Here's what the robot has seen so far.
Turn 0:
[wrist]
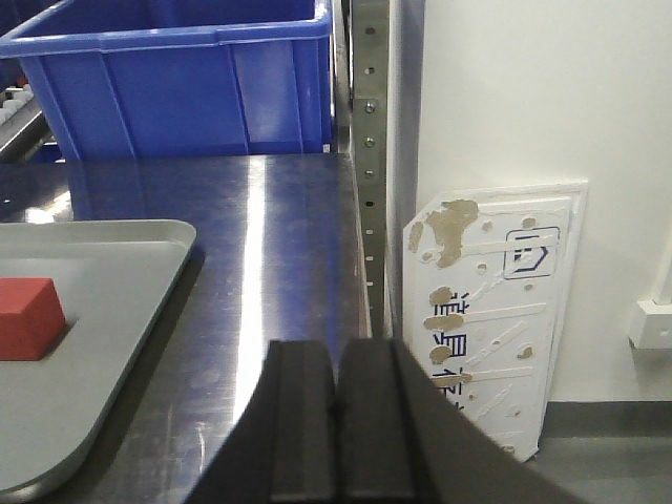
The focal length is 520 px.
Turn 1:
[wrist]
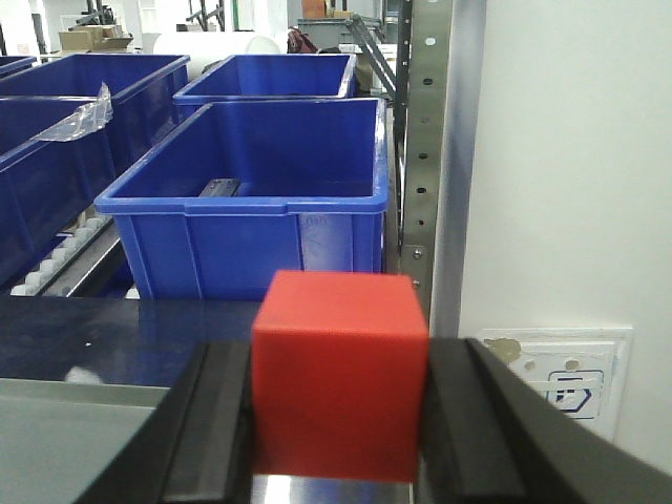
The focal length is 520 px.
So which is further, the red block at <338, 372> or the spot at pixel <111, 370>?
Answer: The spot at pixel <111, 370>.
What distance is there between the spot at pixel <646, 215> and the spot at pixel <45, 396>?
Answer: Approx. 810 millimeters.
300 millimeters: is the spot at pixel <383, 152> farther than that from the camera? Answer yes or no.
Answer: Yes.
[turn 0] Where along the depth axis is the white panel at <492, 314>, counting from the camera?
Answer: Approx. 917 millimeters.
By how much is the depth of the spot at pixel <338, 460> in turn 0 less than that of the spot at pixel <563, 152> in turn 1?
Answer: 696 millimeters.
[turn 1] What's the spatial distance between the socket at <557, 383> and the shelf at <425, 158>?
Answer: Approx. 458 millimeters.
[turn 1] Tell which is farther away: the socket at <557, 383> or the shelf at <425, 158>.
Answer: The socket.
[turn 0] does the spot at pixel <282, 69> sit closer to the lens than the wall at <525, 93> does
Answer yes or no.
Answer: Yes.
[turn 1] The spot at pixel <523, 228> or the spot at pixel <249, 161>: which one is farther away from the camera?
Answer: The spot at pixel <249, 161>.
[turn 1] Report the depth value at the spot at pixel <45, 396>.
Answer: Approx. 483 millimeters.
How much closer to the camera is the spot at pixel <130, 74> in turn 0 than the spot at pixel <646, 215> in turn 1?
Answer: 237 millimeters.
